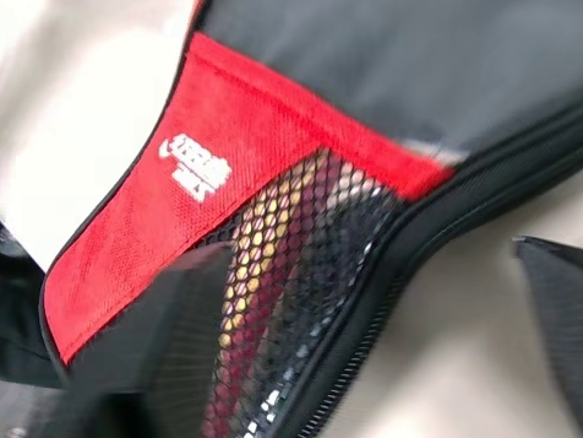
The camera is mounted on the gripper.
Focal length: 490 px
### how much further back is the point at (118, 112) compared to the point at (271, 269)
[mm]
111

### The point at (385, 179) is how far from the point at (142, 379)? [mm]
87

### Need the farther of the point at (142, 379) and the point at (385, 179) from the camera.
point at (385, 179)

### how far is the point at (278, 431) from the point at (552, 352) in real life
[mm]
75

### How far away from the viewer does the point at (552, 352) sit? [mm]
89

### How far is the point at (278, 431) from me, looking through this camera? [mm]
131

